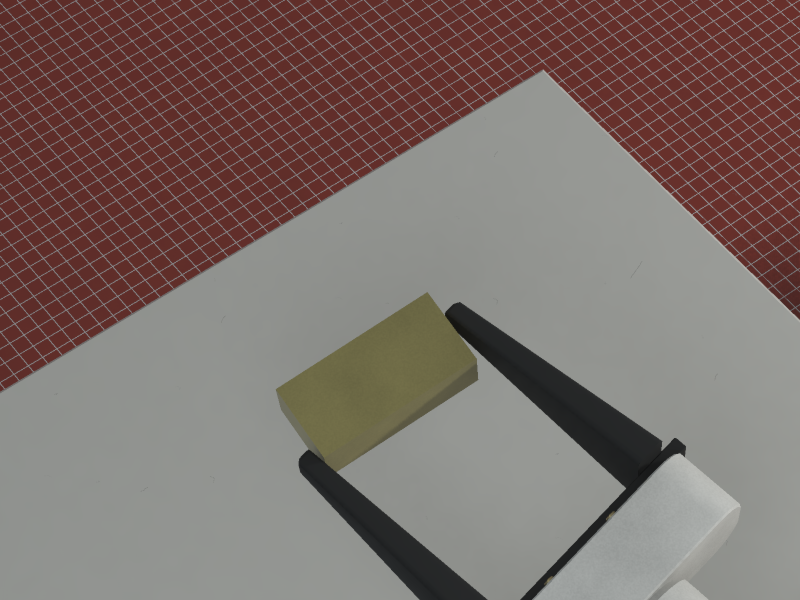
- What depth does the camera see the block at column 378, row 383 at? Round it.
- 107 centimeters, roughly.
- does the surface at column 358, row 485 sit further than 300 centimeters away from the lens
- nope
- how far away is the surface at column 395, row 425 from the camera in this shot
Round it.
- That's 108 centimeters.
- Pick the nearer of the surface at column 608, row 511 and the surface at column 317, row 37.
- The surface at column 608, row 511, by the look of it.
